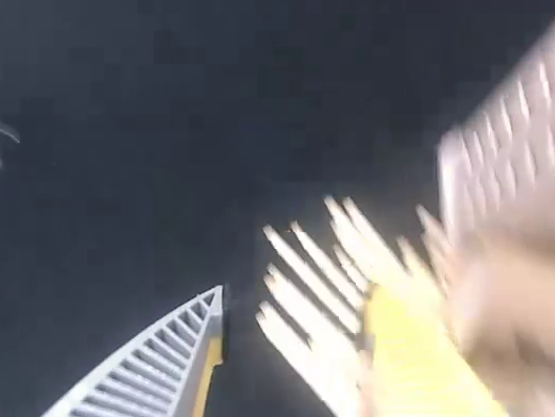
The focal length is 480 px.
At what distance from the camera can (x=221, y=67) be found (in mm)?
284

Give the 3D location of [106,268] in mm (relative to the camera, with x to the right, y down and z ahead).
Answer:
(-96, 33, 267)

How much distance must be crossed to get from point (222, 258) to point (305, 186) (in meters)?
0.061

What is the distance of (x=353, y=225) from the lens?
260mm

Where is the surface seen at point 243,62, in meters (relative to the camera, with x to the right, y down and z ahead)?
(-0.020, -0.087, 0.283)

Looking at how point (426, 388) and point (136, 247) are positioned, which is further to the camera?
point (136, 247)

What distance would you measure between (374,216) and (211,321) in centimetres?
16.4

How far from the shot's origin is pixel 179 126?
0.914ft

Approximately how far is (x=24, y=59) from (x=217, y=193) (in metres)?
0.149

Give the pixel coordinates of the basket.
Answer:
(540, 142)

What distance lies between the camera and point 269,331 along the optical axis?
10.05 inches

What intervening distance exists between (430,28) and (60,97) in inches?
8.77

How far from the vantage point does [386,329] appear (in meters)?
0.106

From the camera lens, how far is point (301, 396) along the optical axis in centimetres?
25.0

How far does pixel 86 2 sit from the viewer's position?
300 millimetres

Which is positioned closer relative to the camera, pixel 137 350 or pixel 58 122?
pixel 137 350

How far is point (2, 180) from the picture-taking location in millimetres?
280
